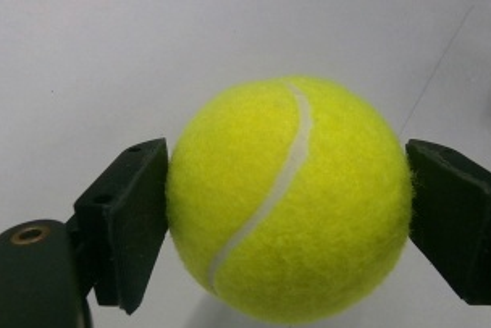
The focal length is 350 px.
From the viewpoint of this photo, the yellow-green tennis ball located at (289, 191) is 7 cm away.
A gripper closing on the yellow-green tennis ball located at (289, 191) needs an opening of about 6 cm.
